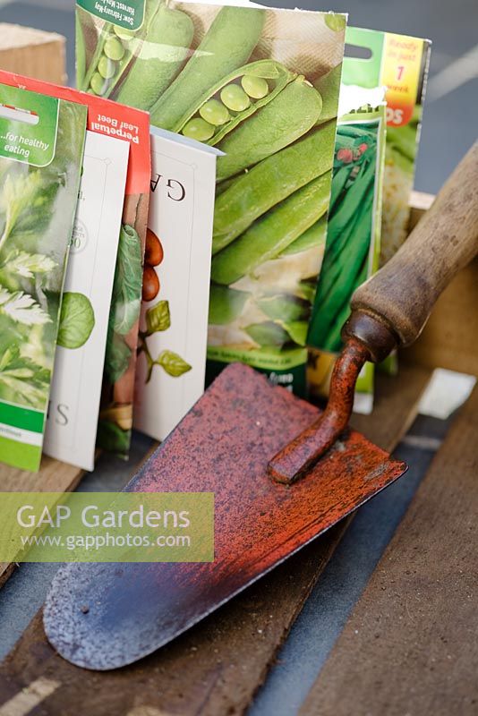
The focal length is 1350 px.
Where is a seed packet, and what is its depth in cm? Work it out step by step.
Pixel: (402, 123)
Edge pixels: (388, 32), (396, 370)
Size in the image = sqrt((396 - 388)^2 + (370 - 32)^2) = 338 px
Physical size ≈ 13.7 cm
Distance from the camera = focal length * physical size / size in the image = 1350 * 13.7 / 338 = 54.7 cm
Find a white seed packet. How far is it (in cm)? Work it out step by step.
Pixel: (86, 303)
Edge pixels: (67, 462), (107, 137)
Size in the image = sqrt((107 - 67)^2 + (462 - 137)^2) = 327 px
Physical size ≈ 12.5 cm
Distance from the camera = focal length * physical size / size in the image = 1350 * 12.5 / 327 = 51.6 cm
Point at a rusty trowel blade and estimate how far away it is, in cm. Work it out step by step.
Pixel: (240, 522)
Edge pixels: (60, 653), (318, 414)
Size in the image = sqrt((318 - 60)^2 + (653 - 414)^2) = 352 px
Physical size ≈ 12.6 cm
Distance from the camera = focal length * physical size / size in the image = 1350 * 12.6 / 352 = 48.3 cm
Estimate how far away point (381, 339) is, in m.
0.504
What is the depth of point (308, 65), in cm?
50.0
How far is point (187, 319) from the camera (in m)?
0.531
